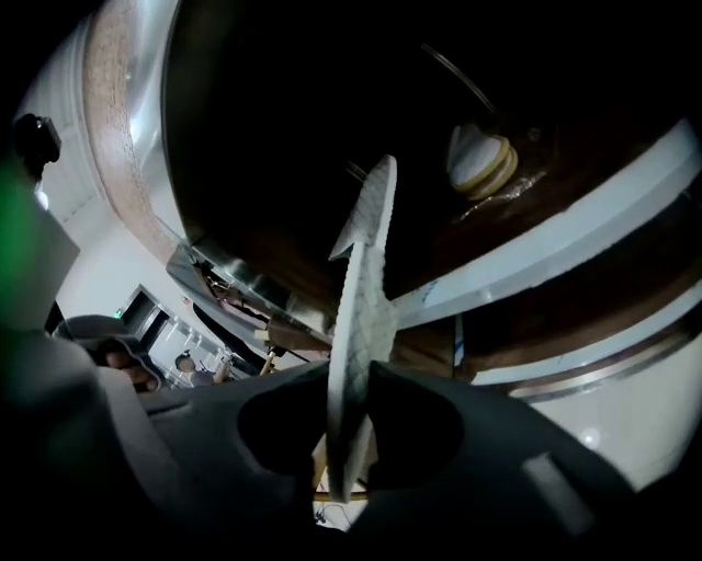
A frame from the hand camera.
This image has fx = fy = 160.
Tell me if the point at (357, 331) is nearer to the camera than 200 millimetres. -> yes
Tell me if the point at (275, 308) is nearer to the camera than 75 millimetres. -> no
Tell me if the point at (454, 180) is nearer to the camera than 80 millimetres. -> no
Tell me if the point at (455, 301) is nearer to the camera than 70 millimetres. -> no
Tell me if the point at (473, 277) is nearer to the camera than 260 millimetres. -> yes
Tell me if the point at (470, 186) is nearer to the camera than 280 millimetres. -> yes
